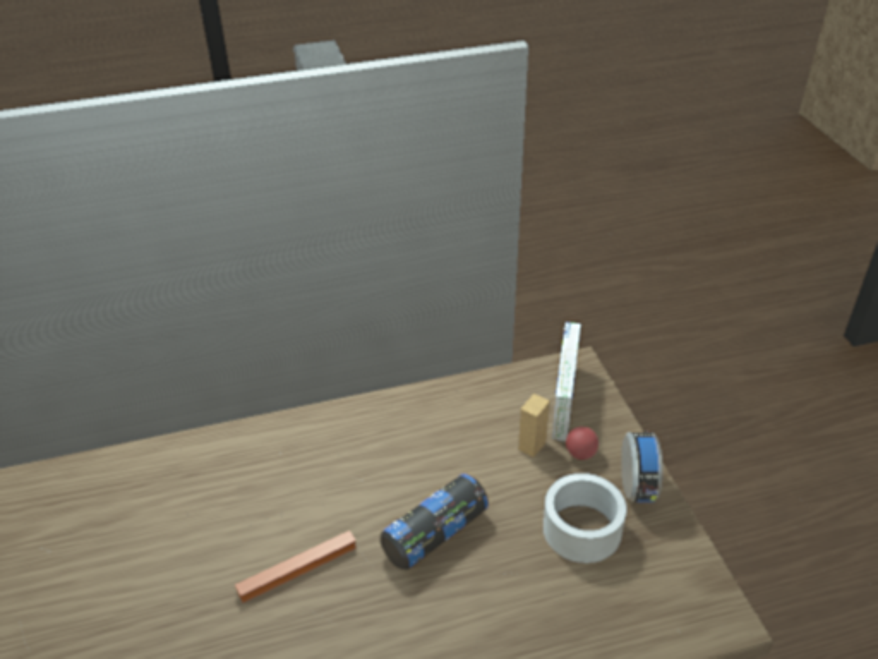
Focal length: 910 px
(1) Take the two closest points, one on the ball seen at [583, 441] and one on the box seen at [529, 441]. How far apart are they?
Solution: 3 centimeters
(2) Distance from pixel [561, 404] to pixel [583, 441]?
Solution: 6 centimeters
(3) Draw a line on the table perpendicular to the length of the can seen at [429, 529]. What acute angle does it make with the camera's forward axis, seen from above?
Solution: 42 deg
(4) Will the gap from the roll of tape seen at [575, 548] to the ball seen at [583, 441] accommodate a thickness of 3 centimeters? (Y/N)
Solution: Y
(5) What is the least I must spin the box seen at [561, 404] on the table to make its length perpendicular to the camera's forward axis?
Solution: 79 deg
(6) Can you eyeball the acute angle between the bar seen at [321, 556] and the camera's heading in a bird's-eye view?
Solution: 60 deg
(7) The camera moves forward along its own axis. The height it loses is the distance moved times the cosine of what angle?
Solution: 49 deg
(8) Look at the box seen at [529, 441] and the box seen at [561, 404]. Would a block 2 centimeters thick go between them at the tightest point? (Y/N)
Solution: N
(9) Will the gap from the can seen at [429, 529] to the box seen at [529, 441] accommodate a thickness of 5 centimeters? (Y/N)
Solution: Y
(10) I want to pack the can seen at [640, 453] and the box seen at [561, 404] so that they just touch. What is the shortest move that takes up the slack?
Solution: 8 centimeters
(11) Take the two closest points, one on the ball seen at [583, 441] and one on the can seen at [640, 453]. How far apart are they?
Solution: 3 centimeters
